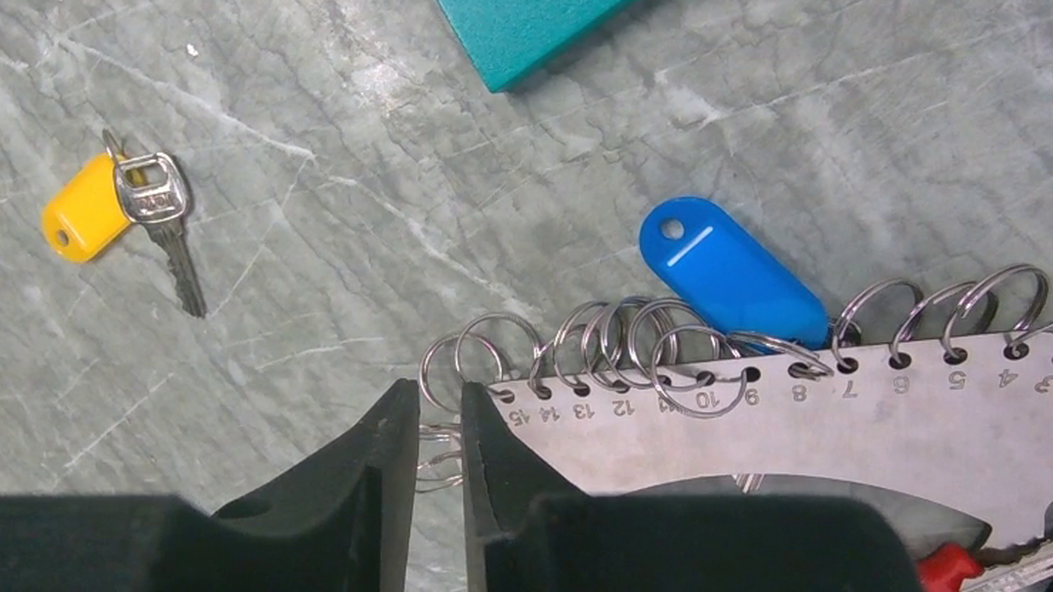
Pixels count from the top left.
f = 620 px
Operator: In pixel coordinates, is x of the yellow-tagged key near (86, 220) minus x of the teal block near (517, 17) positive or negative?
Robot: Negative.
Operator: If you reflected this image in a mirror held along its side edge, would the reflection show the yellow-tagged key near (86, 220) to the right or left of the blue-tagged key near (707, 257)?
Robot: Right.
Operator: Which side of the blue-tagged key near (707, 257) needs a block so the teal block near (517, 17) can't slide sideways into it, right or left, from the camera's view?
Robot: Left.
